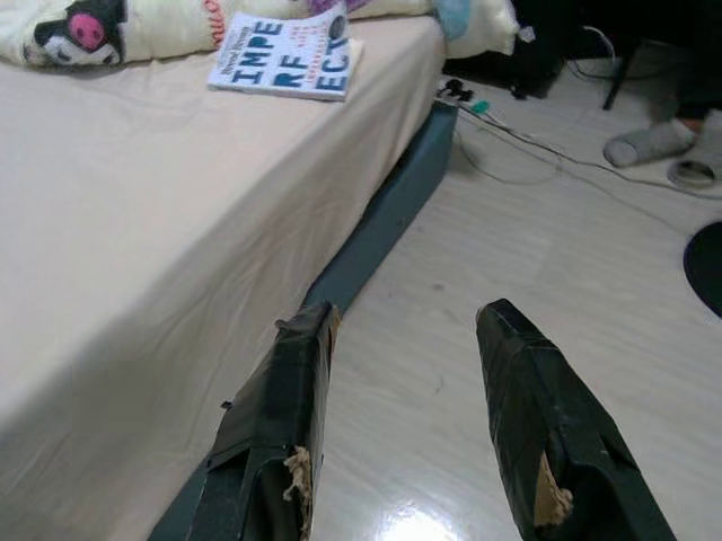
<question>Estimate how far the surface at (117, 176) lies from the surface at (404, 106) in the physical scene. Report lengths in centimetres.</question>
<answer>44.9cm</answer>
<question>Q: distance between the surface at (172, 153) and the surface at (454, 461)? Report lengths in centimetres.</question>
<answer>62.5cm</answer>
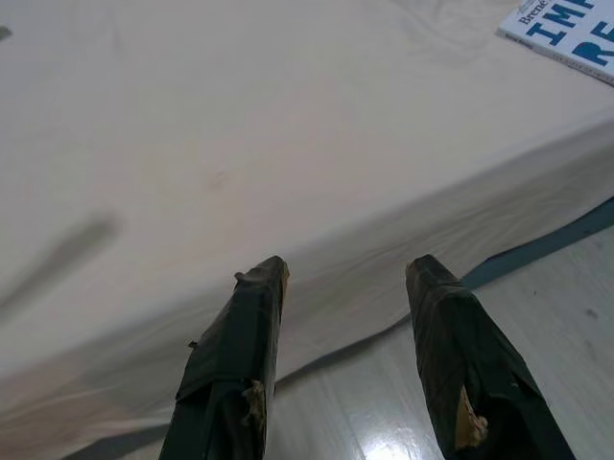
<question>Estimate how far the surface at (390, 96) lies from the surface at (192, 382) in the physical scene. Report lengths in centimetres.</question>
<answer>44.4cm</answer>
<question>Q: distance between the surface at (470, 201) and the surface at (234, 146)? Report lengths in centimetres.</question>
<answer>25.7cm</answer>
